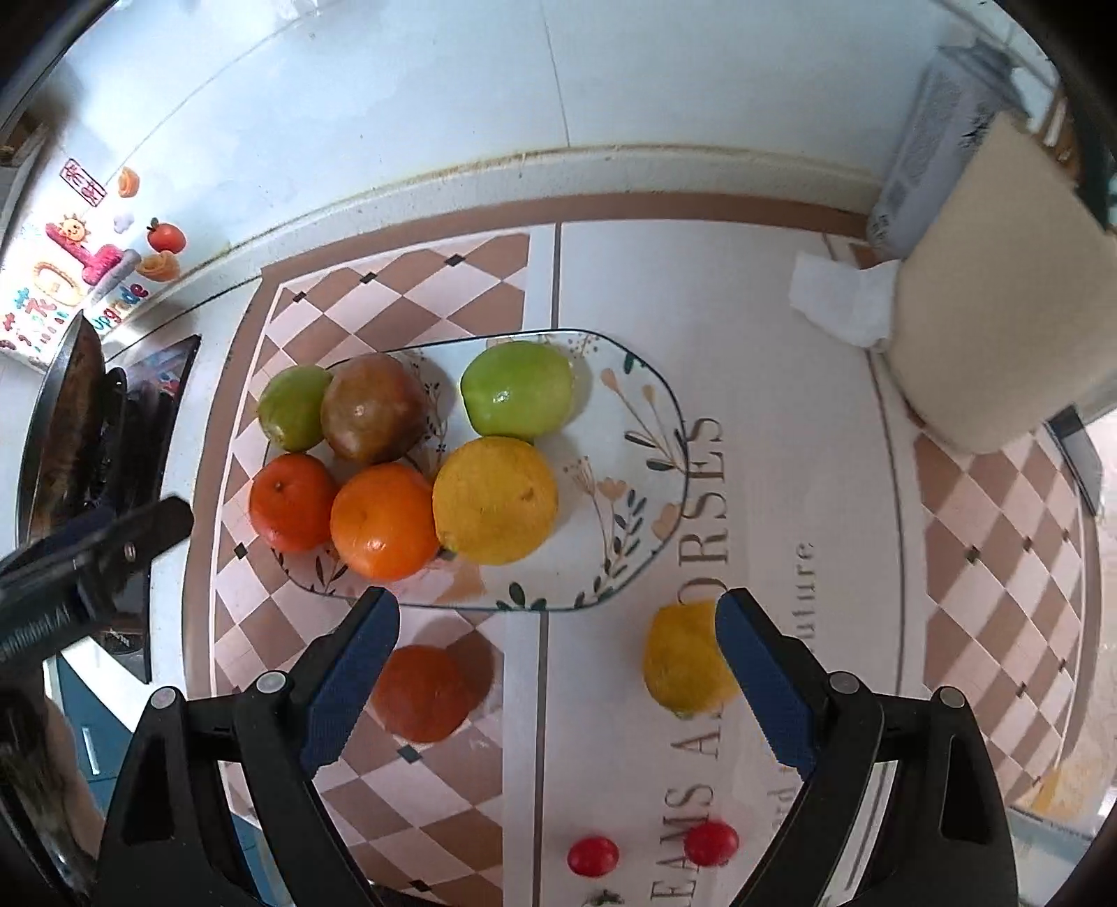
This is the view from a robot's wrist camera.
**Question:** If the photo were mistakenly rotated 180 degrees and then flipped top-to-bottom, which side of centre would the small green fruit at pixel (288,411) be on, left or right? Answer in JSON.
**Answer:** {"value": "right"}

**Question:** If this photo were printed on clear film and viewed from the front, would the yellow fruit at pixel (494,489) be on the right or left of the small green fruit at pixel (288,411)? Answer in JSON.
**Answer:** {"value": "right"}

